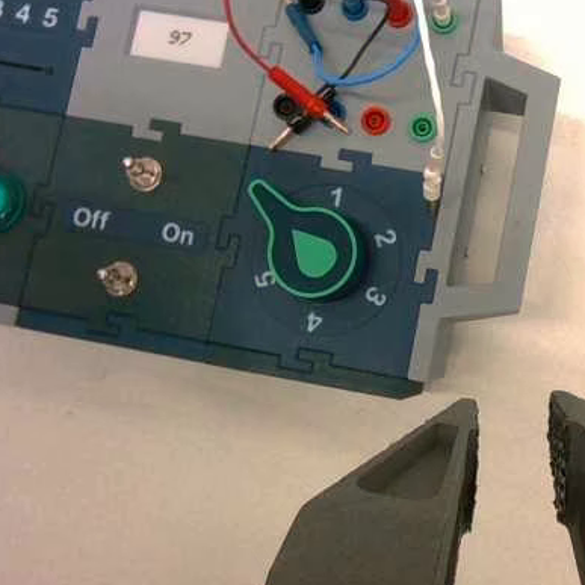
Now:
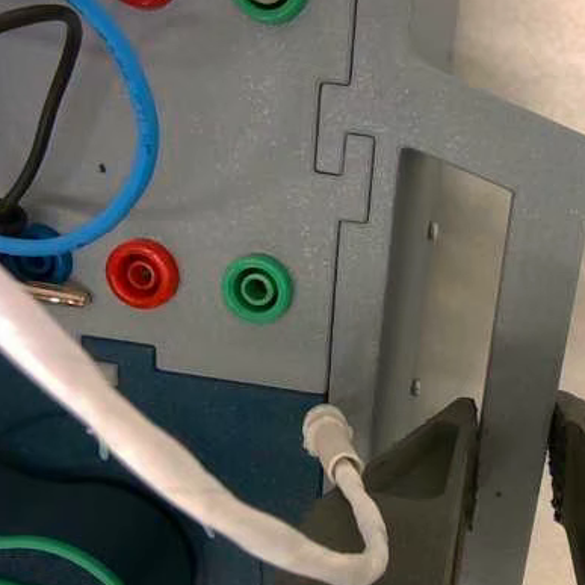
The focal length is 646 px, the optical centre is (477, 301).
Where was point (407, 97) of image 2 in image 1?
[491, 60]
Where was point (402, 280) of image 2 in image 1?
[481, 138]
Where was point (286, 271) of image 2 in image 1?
[435, 120]
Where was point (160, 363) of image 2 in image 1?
[373, 161]
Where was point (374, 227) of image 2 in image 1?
[474, 107]
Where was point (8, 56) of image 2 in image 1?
[343, 41]
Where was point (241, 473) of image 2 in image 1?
[400, 214]
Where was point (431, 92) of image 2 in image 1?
[500, 59]
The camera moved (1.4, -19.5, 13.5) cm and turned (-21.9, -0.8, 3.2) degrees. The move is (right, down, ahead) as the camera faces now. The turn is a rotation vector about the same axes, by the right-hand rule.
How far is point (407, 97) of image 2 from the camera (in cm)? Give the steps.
Same point in image 1: (491, 60)
Lens distortion: small
Without the rotation = (491, 60) rotated by (21.9, 0.8, -3.2) degrees = (480, -289)
Shift in y = -289 - 97 = -386 px
Pixels from centre = -289 - 301 = -590 px
Depth = (focal length * move down - pixels from centre * move ahead) / shift = (646 * (-19.5) - (-590) * 13.5) / (-386) = (-12597 - (-7965)) / (-386) = -4632 / (-386) = 12.0 cm
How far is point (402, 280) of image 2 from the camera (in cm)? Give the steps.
Same point in image 1: (481, 138)
Lens distortion: small
Without the rotation = (481, 138) rotated by (21.9, 0.8, -3.2) degrees = (473, -170)
Shift in y = -170 - 280 = -450 px
Pixels from centre = -170 - 301 = -471 px
Depth = (focal length * move down - pixels from centre * move ahead) / shift = (646 * (-19.5) - (-471) * 13.5) / (-450) = (-12597 - (-6358.5)) / (-450) = -6238.5 / (-450) = 13.9 cm
